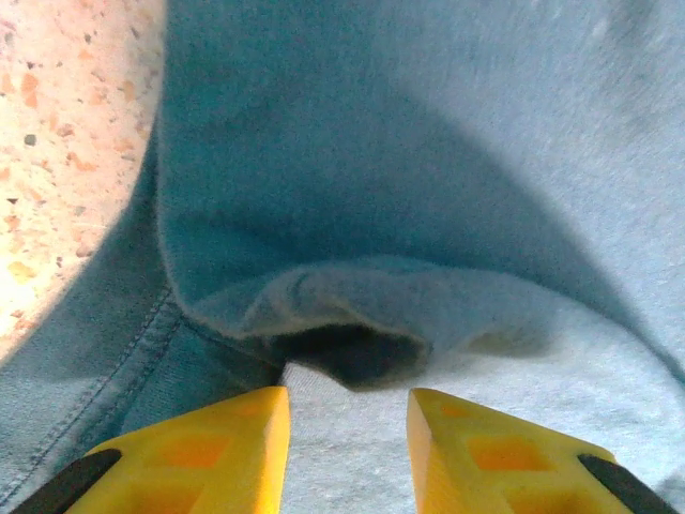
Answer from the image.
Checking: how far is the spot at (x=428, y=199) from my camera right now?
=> 9.8 cm.
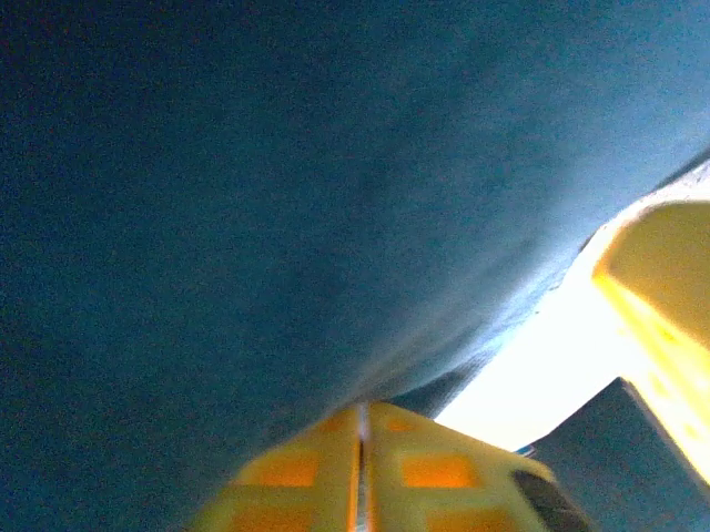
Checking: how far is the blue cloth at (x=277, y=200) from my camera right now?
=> 4.7 cm.
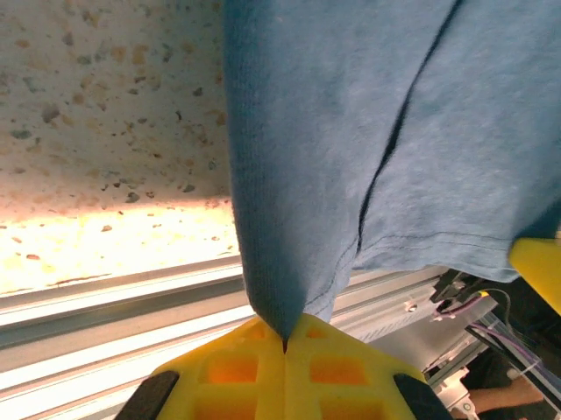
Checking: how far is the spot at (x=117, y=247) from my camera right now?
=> 10.7 cm.
